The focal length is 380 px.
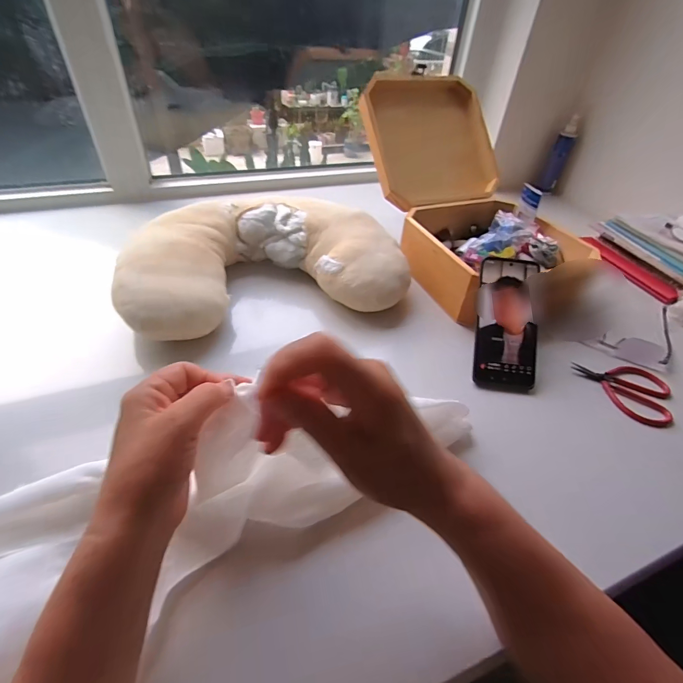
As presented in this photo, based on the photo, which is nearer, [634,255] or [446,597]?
[446,597]

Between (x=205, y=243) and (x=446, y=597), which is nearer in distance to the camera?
(x=446, y=597)

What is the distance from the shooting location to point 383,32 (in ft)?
4.89

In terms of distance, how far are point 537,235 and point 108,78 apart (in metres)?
0.78

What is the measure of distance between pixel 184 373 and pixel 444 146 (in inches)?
27.93

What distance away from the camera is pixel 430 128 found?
75.7 cm

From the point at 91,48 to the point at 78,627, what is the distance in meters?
0.81

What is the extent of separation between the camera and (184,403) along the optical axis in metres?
0.24

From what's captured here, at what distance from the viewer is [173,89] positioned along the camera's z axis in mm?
1278

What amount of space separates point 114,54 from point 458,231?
666 mm

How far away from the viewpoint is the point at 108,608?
0.20 meters

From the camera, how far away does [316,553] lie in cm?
34.8

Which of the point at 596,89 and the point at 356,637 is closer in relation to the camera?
the point at 356,637

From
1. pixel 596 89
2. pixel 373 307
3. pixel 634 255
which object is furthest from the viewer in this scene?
pixel 596 89

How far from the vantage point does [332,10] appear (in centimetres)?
144.3

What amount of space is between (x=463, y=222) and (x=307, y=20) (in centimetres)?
135.2

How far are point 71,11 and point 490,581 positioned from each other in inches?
36.08

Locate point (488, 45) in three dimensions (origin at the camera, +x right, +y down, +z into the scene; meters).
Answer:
(0.338, -0.681, 0.864)

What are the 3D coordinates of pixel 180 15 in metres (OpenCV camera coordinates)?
(-0.502, -1.017, 1.173)

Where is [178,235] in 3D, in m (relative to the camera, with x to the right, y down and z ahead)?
(-0.225, -0.146, 0.518)

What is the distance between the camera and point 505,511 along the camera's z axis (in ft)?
0.75

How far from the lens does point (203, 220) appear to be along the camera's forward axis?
0.57 m

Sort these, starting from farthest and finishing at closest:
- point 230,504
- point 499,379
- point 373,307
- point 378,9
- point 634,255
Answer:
1. point 378,9
2. point 634,255
3. point 373,307
4. point 499,379
5. point 230,504
